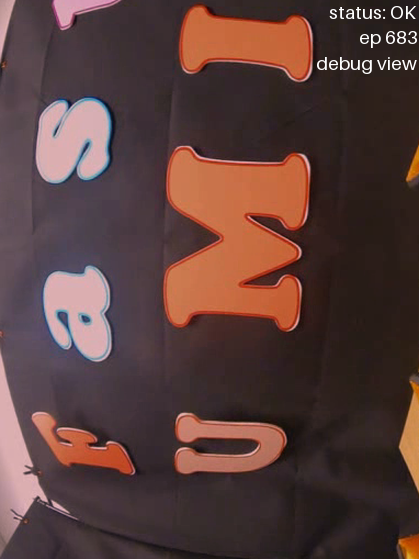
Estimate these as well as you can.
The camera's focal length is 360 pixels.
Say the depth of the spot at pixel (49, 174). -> The distance from the camera to the spot at pixel (49, 174) is 29.6 inches.
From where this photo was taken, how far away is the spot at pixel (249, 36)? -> Measured from the camera, the spot at pixel (249, 36) is 24.1 inches away.
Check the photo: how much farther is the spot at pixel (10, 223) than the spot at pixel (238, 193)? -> The range offset of the spot at pixel (10, 223) beyond the spot at pixel (238, 193) is 5.1 inches.
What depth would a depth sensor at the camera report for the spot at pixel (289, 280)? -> Seen from the camera, the spot at pixel (289, 280) lies at a depth of 27.0 inches.
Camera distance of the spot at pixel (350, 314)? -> By my estimate, the spot at pixel (350, 314) is 27.3 inches from the camera.
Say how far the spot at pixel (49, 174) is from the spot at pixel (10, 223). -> The direct distance between the spot at pixel (49, 174) and the spot at pixel (10, 223) works out to 8.0 inches.
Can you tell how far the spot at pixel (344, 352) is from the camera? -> The spot at pixel (344, 352) lies at roughly 28.0 inches from the camera.
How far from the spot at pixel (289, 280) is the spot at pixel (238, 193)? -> The distance separating the spot at pixel (238, 193) and the spot at pixel (289, 280) is roughly 8.3 inches.
